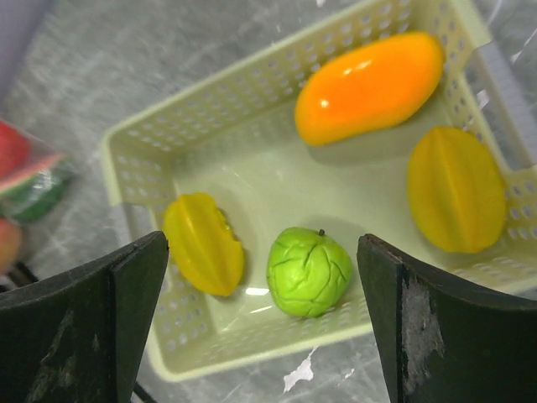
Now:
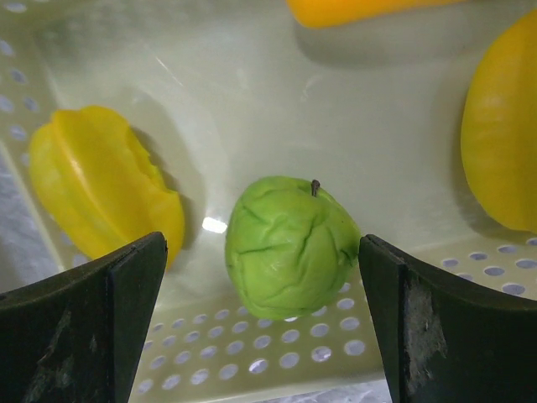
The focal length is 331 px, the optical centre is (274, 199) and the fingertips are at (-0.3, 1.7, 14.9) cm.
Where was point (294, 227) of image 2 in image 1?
[302, 247]
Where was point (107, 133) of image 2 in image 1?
[204, 206]
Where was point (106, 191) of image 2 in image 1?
[201, 234]
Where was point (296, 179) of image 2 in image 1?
[310, 229]
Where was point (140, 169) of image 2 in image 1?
[219, 226]
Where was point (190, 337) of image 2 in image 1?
[242, 343]
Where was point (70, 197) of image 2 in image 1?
[182, 240]
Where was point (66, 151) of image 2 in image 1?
[184, 213]
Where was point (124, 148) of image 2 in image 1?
[212, 214]
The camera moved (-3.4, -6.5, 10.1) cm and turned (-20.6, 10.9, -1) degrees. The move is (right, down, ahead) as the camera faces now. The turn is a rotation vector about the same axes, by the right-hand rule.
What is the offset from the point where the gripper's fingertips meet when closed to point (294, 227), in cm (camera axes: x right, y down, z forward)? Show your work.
In image 1: (302, 247)
Lens distortion: small
Corrected for the turn = (302, 247) rotated by (20.6, -10.9, 1) degrees = (238, 126)
Parallax in y = 126 - 227 = -101 px
Pixels from centre = 126 - 199 = -73 px
Depth = (focal length * move down - pixels from centre * move ahead) / parallax = (331 * (-6.5) - (-73) * 10.1) / (-101) = (-2151.5 - (-737.3)) / (-101) = -1414.2 / (-101) = 14.0 cm
Right of the camera = (x - centre x) * depth / focal length = (294 - 274) * 14.0 / 331 = 0.8 cm
Down from the camera = (y - centre y) * depth / focal length = (227 - 199) * 14.0 / 331 = 1.2 cm
Offset = (right, down, depth) - fingertips = (0.8, 1.2, 14.0) - (-0.3, 1.7, 14.9) = (1.1, -0.5, -0.9) cm
Between the fingers? maybe
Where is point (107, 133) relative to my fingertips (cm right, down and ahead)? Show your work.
In image 1: (204, 206)
Lens distortion: small
Corrected for the turn = (204, 206) rotated by (20.6, -10.9, 1) degrees = (128, 76)
Parallax in y = 76 - 133 = -57 px
Pixels from centre = 76 - 199 = -123 px
Depth = (focal length * move down - pixels from centre * move ahead) / parallax = (331 * (-6.5) - (-123) * 10.1) / (-57) = (-2151.5 - (-1242.3)) / (-57) = -909.2 / (-57) = 16.0 cm
Right of the camera = (x - centre x) * depth / focal length = (107 - 274) * 16.0 / 331 = -8.1 cm
Down from the camera = (y - centre y) * depth / focal length = (133 - 199) * 16.0 / 331 = -3.2 cm
Offset = (right, down, depth) - fingertips = (-8.1, -3.2, 16.0) - (-0.3, 1.7, 14.9) = (-7.8, -4.9, 1.1) cm
Between the fingers? no
